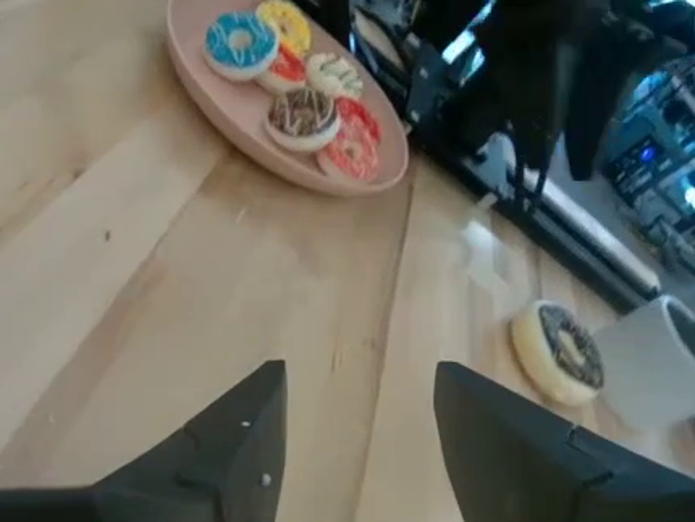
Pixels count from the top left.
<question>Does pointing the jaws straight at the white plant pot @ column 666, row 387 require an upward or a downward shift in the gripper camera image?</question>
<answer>down</answer>
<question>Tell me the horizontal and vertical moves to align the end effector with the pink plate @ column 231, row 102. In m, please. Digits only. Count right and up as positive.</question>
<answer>[-0.069, 0.052]</answer>
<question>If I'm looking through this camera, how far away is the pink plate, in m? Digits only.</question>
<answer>0.338</answer>
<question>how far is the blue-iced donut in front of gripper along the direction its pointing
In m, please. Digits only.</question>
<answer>0.288</answer>
